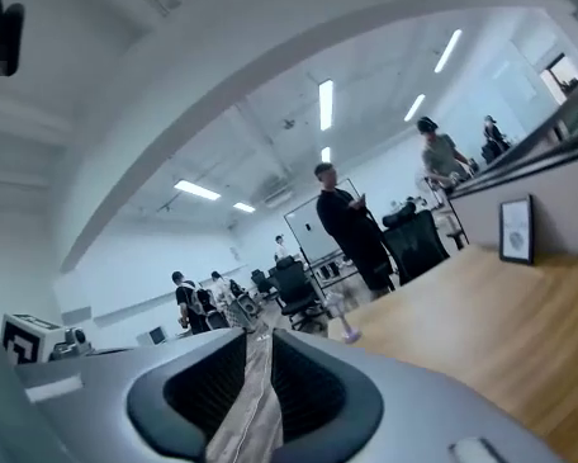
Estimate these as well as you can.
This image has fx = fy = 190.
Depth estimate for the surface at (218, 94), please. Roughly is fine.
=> approx. 1.0 meters
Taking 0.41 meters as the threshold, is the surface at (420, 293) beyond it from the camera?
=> yes
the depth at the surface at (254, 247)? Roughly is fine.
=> approx. 5.8 meters
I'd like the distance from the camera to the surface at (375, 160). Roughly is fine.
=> approx. 5.4 meters
